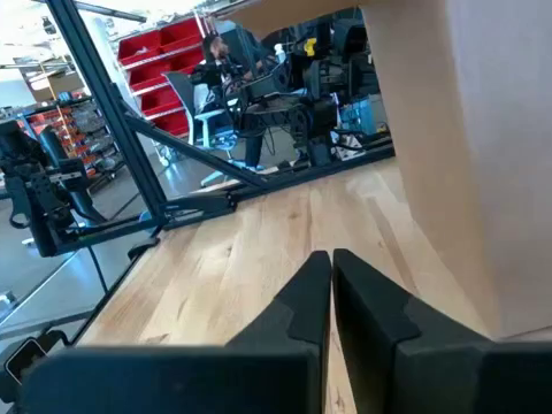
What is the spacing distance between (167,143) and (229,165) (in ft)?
0.429

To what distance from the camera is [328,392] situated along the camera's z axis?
28.6 cm

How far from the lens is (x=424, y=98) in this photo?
0.856 ft

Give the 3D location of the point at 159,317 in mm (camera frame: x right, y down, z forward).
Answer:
(-143, 137, 470)

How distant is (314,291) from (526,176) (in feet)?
0.654

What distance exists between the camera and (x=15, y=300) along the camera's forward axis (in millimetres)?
2889

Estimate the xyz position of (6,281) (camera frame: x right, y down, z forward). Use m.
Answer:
(-2.276, 0.628, 3.268)

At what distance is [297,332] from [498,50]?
0.641ft

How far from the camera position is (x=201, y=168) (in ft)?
2.841

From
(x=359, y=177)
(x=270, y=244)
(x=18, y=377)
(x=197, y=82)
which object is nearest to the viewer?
(x=18, y=377)

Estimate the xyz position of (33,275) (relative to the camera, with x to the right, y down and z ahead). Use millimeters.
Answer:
(-2028, 575, 3235)

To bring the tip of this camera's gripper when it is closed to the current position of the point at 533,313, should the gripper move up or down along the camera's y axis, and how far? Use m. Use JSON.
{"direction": "down", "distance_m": 0.059}

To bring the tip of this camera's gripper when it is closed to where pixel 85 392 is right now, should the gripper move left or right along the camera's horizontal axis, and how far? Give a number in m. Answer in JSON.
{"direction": "left", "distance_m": 0.034}

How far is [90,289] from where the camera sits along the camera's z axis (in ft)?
8.565

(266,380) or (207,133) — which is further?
(207,133)

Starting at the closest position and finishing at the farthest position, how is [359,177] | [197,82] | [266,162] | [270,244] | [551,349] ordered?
[551,349] → [270,244] → [359,177] → [266,162] → [197,82]

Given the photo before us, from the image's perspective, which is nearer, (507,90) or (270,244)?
(507,90)

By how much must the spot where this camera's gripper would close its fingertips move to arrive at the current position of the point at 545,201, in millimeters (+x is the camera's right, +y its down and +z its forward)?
(150, -22, 112)

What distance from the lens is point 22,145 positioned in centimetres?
71.6

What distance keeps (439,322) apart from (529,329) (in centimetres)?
27.2

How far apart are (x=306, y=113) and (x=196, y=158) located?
0.242m

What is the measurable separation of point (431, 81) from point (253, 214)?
19.08 inches

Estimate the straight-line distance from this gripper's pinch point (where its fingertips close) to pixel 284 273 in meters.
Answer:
0.363

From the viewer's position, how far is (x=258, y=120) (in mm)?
856

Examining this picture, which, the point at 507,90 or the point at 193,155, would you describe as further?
the point at 193,155

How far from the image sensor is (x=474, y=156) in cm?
21.1

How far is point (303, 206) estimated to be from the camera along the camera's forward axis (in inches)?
25.33
